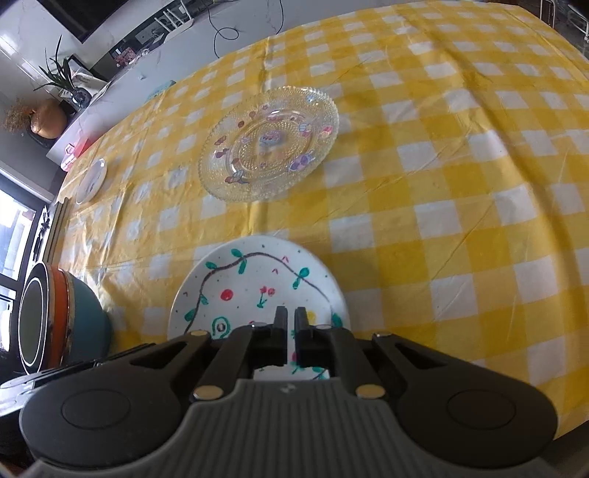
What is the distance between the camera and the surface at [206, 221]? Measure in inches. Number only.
9.9

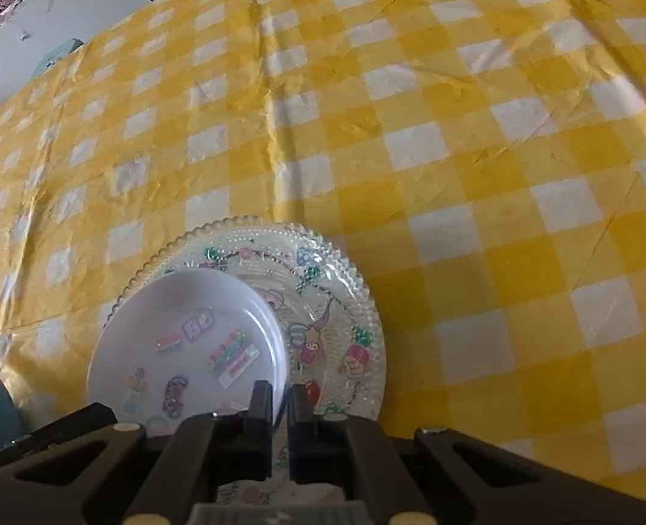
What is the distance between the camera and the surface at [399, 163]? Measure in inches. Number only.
9.1

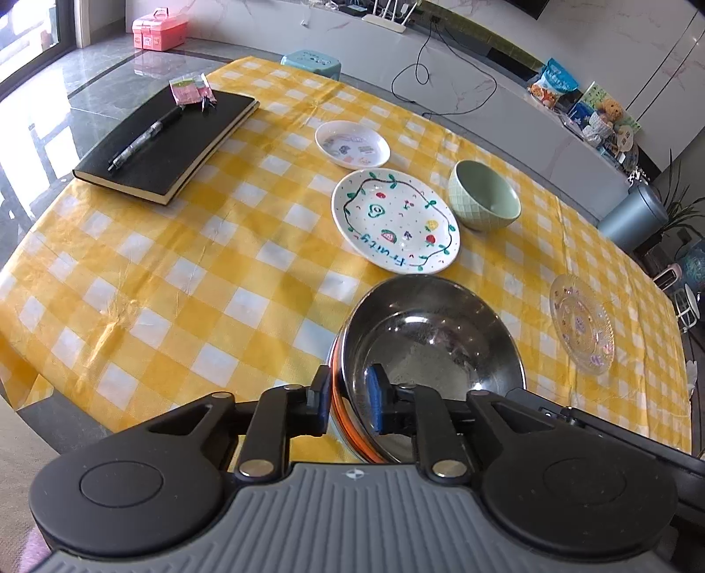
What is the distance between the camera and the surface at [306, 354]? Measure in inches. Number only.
10.0

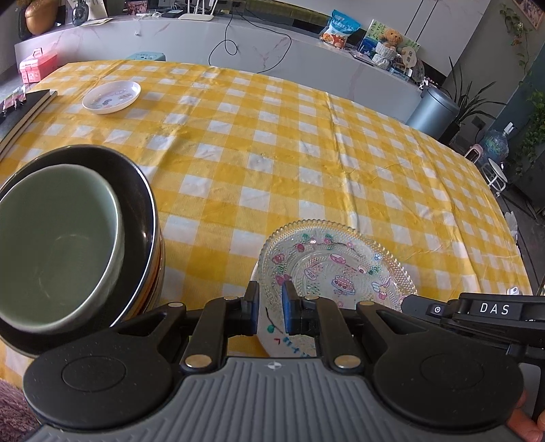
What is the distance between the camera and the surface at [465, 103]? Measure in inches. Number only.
51.1

